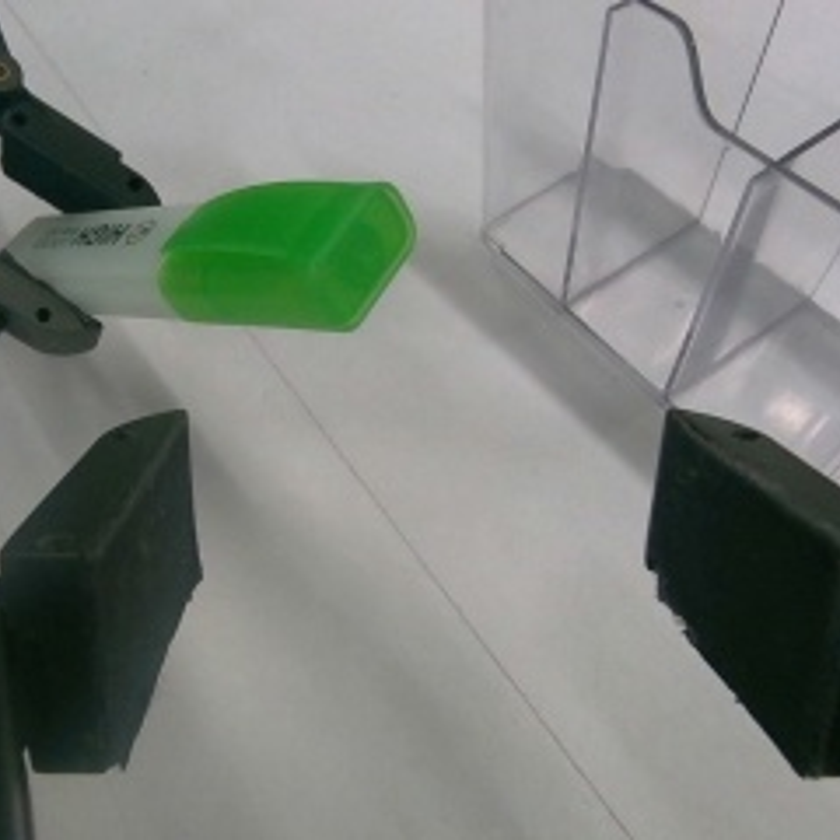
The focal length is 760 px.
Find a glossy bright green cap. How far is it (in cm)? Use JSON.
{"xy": [281, 257], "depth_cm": 11.4}
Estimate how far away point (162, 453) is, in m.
0.085
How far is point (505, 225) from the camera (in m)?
0.234
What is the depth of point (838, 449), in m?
0.170
